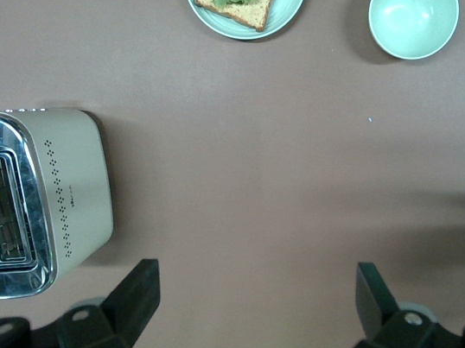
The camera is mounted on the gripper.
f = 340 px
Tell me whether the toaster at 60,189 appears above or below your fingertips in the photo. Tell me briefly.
In the photo, the toaster at 60,189 is above the fingertips.
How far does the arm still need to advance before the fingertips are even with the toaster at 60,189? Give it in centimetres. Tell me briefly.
Approximately 29.6 cm.
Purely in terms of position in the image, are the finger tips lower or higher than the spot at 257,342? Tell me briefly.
In the image, the finger tips appear higher than the spot at 257,342.
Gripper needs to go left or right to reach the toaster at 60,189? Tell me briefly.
That's left.
